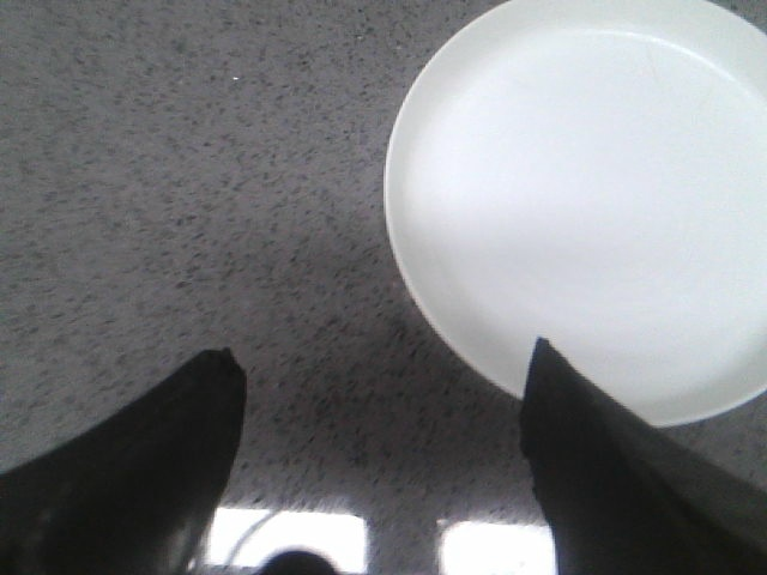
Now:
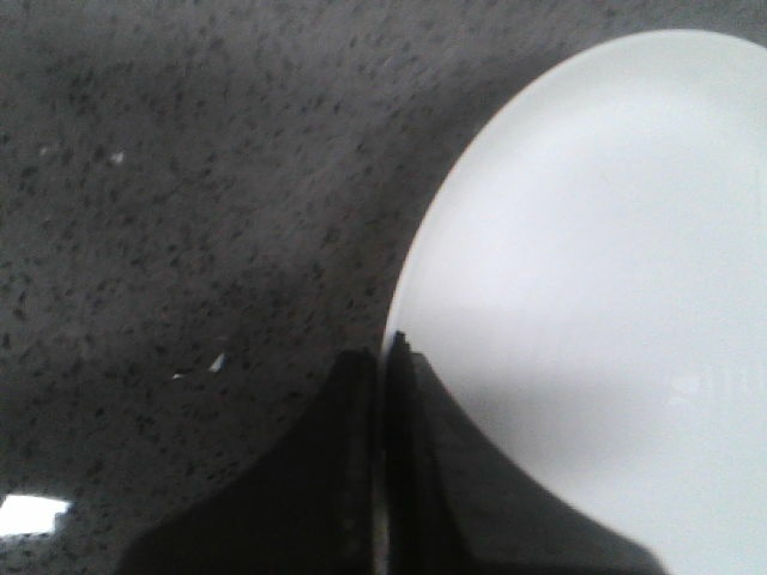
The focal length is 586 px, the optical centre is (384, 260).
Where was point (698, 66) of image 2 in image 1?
out of view
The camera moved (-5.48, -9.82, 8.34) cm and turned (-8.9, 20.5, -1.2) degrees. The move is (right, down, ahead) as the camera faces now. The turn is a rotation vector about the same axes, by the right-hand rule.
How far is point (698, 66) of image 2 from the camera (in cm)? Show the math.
Same point in image 1: out of view, so can't triangulate
Estimated depth ~ 17.5 cm
